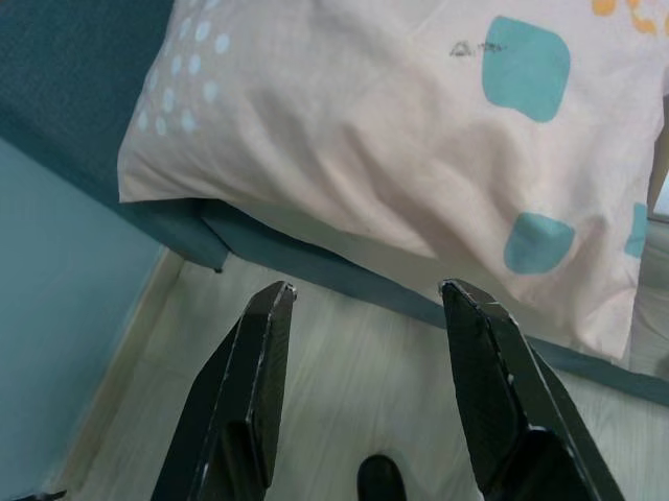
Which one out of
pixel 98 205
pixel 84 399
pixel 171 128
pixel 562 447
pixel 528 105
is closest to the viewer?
pixel 562 447

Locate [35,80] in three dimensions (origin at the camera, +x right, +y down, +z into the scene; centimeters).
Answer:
(-24.2, -13.0, 33.4)

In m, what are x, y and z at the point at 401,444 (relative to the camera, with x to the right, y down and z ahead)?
(0.087, 0.294, 0.640)

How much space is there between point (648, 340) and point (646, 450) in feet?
1.03

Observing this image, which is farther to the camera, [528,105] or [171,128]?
[171,128]

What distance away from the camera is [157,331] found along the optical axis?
30.27 inches

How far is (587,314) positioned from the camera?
0.25 m

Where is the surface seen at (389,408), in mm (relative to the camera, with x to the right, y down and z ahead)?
(70, 248, 659)

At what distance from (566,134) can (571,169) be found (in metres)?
0.02

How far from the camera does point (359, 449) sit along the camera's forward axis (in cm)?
64.5

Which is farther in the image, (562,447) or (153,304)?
(153,304)

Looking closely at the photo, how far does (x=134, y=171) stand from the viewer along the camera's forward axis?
35.9 cm

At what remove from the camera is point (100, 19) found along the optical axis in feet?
1.22

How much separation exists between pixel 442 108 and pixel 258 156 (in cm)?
12.4

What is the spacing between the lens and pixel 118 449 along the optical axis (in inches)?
27.82

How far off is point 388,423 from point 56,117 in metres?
0.57

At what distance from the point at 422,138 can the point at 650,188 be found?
0.607ft

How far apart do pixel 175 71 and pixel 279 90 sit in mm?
91

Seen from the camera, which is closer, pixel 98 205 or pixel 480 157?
pixel 480 157

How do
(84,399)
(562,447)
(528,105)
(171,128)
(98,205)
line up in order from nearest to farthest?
(562,447), (528,105), (171,128), (98,205), (84,399)

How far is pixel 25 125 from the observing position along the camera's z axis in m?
0.35

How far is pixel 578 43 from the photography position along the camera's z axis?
232mm

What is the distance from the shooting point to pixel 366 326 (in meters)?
0.71
